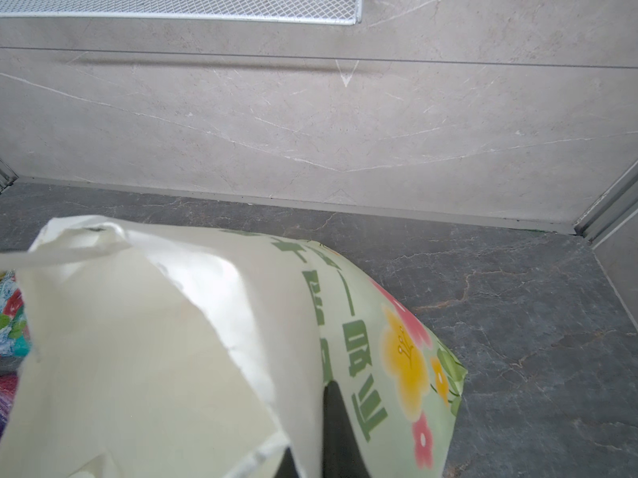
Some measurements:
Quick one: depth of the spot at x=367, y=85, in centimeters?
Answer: Estimated at 35.2 cm.
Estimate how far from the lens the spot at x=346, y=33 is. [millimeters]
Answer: About 316 mm.
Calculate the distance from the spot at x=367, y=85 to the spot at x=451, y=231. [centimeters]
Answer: About 25.6 cm, straight-line.
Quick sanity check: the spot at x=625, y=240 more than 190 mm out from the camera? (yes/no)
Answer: yes
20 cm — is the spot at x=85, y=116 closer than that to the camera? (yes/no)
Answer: no
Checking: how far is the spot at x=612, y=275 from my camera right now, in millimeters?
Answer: Close to 427 mm.
